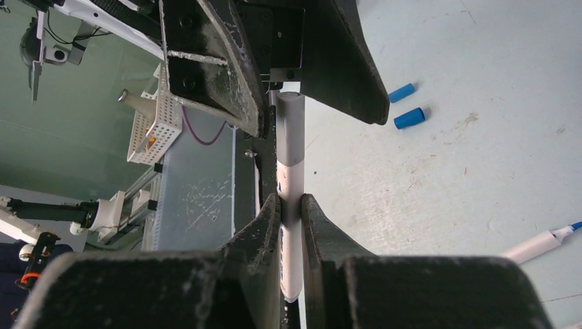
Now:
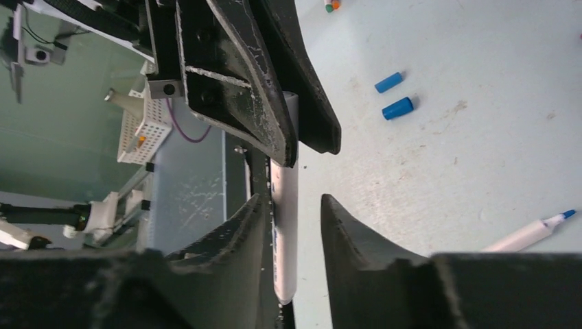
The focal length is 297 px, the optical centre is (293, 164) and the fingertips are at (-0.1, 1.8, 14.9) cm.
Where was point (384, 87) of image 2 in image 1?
[396, 97]
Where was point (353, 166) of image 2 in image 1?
[363, 173]
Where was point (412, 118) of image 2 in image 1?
[423, 128]
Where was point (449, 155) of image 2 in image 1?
[459, 165]
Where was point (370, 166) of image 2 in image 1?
[381, 174]
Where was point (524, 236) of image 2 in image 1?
[533, 246]
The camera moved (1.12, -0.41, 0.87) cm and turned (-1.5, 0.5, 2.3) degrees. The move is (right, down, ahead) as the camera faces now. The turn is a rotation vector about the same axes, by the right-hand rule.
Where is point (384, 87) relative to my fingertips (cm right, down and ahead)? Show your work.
Match in image 1: (396, 97)
Lens distortion: small
Without the rotation = (396, 97) rotated by (1.5, -0.5, -2.3) degrees = (391, 85)
Disparity in x = 391 - 384 = 7 px, too small to triangulate
Depth ≈ 35.3 cm
Right of the camera ≈ 10.9 cm
Down from the camera ≈ -9.3 cm
Offset = (right, down, depth) - fingertips = (10.9, -9.3, 35.3) - (-0.1, 1.8, 14.9) = (11.0, -11.1, 20.4) cm
Would the fingertips close on that exact spot? no
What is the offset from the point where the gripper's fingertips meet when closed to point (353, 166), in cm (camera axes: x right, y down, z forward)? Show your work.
Match in image 1: (363, 173)
Lens distortion: small
Without the rotation = (363, 173) rotated by (1.5, -0.5, -2.3) degrees = (360, 162)
Disparity in x = 360 - 353 = 7 px, too small to triangulate
Depth ≈ 36.5 cm
Right of the camera = (x - centre x) * depth / focal length = (353 - 293) * 36.5 / 297 = 7.4 cm
Down from the camera = (y - centre y) * depth / focal length = (166 - 164) * 36.5 / 297 = 0.2 cm
Offset = (right, down, depth) - fingertips = (7.4, 0.2, 36.5) - (-0.1, 1.8, 14.9) = (7.5, -1.6, 21.6) cm
Would the fingertips close on that exact spot? no
